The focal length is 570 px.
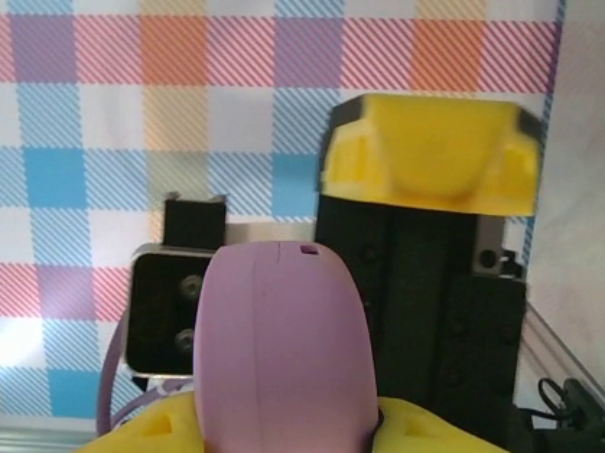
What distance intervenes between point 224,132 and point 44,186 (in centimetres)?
27.3

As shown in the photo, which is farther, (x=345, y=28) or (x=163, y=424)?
(x=345, y=28)

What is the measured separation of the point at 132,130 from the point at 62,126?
0.097 m

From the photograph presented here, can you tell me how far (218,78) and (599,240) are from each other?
483 mm

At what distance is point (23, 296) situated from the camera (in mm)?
836

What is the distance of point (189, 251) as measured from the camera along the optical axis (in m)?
0.188

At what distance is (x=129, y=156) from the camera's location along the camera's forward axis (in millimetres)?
770

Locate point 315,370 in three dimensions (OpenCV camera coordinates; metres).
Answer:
(0.002, 0.020, 0.080)

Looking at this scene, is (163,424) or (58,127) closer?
(163,424)

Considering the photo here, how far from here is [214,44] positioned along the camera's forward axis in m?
0.725

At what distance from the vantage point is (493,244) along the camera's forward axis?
0.182m

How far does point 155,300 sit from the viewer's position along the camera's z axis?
0.182 meters

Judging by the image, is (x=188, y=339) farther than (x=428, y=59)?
No

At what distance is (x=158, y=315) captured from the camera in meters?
0.183

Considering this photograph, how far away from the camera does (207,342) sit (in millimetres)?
81

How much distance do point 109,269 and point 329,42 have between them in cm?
44.6

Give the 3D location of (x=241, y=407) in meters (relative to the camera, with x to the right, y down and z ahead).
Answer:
(-0.008, 0.025, 0.078)
